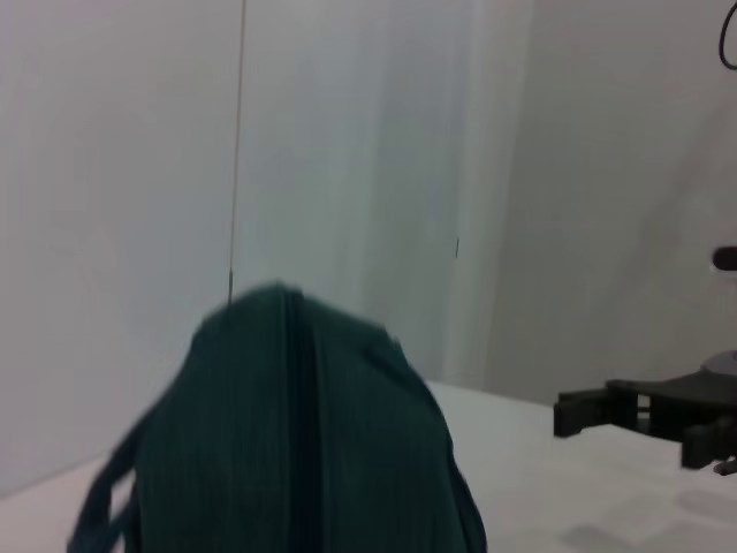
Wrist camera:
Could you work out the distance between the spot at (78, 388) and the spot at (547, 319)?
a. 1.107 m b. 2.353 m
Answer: a. 1.107 m
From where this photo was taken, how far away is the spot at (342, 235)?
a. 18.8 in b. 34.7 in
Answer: b. 34.7 in
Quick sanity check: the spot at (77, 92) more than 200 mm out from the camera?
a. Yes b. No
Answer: a. Yes
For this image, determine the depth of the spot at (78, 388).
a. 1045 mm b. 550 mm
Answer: b. 550 mm
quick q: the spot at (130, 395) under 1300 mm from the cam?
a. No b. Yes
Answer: b. Yes
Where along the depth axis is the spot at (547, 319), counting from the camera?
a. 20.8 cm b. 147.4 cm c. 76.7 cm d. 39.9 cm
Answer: b. 147.4 cm
